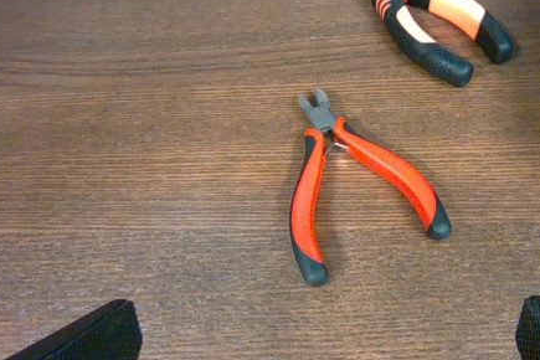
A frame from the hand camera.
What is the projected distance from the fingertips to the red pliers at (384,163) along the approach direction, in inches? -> 4.5
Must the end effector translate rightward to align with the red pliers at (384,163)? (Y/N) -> Y
